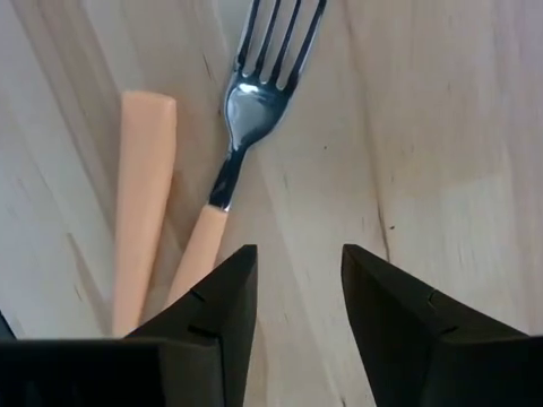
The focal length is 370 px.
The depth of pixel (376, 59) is 12.8 cm.
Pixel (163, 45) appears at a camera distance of 13.2 cm.
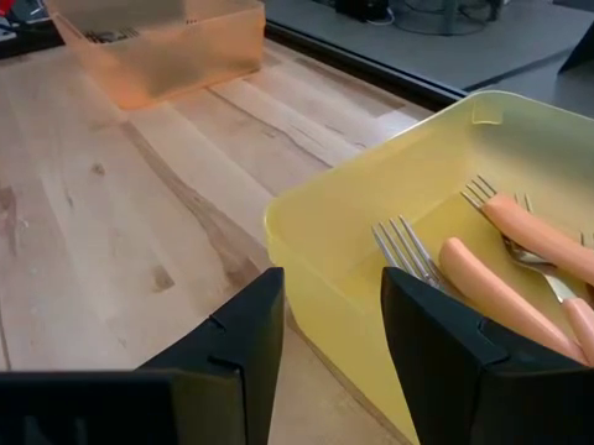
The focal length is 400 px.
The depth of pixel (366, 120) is 36.5 cm.
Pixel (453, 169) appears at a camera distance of 26.0 cm.
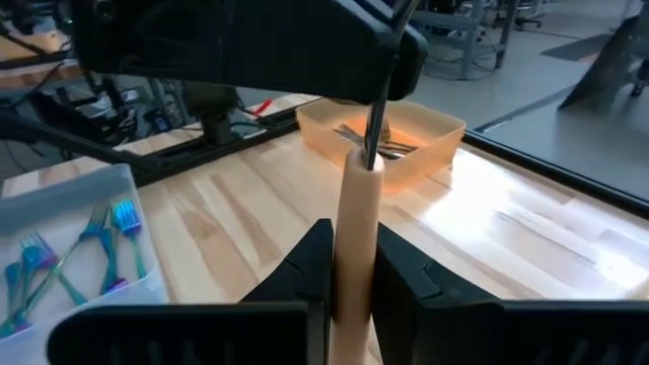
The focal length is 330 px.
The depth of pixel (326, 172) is 56.3 cm.
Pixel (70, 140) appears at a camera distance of 50.9 cm.
